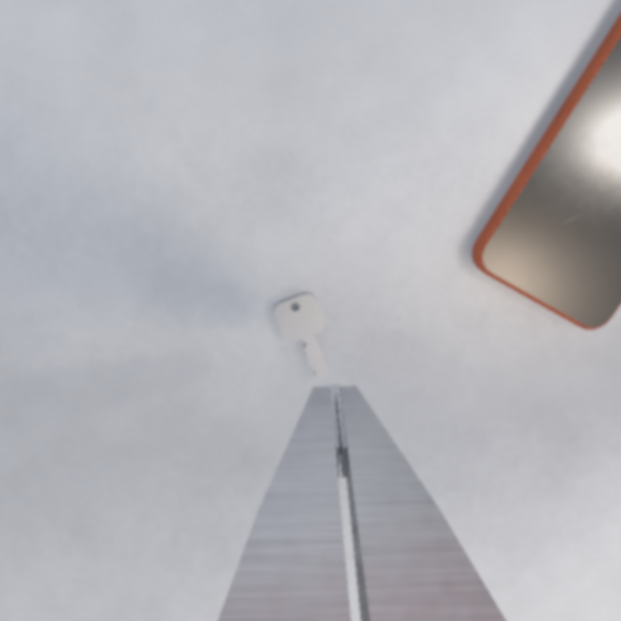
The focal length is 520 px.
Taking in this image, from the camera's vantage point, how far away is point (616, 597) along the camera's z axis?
0.309 metres

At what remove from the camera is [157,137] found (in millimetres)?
194

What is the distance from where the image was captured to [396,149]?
0.206 meters

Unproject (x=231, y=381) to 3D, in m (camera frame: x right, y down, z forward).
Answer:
(-0.035, 0.030, 0.234)

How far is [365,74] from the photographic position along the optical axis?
0.638 feet

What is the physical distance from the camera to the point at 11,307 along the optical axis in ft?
0.692

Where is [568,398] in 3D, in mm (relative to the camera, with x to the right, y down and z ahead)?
(125, 42, 258)

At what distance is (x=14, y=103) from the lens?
184mm

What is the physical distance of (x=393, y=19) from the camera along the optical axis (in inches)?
7.43

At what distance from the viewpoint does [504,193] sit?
0.714ft

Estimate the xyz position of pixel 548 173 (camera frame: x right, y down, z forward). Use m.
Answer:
(0.097, -0.056, 0.208)

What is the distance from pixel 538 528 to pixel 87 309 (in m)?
0.250

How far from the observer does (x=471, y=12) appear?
191mm
